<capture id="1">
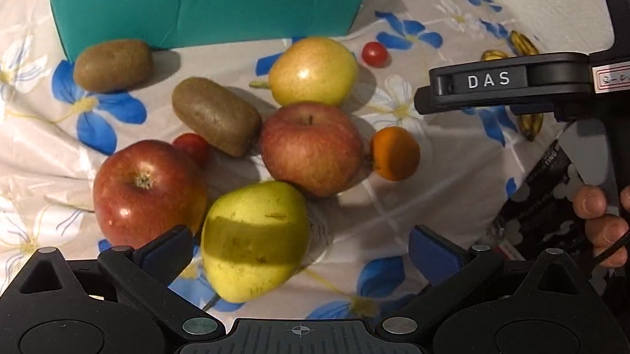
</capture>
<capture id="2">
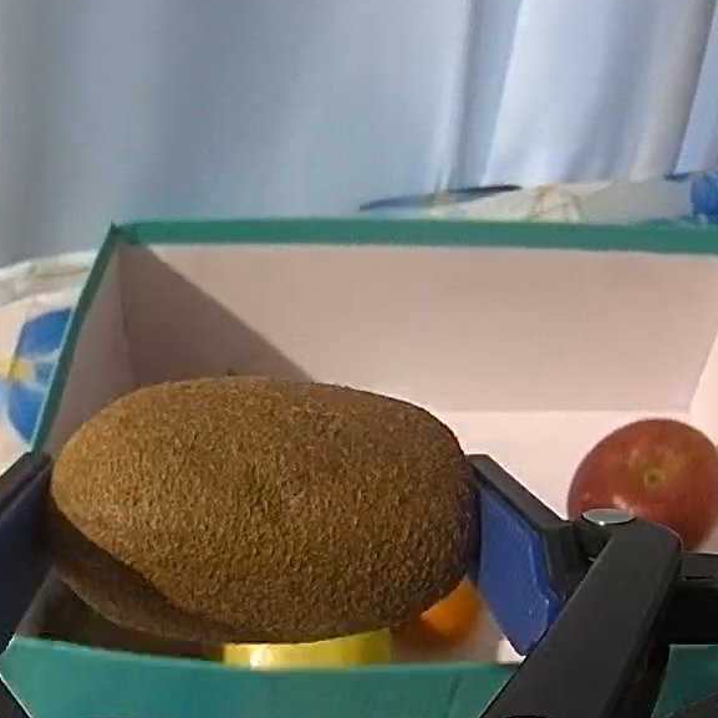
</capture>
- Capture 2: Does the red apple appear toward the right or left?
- Right.
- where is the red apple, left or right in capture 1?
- Left.
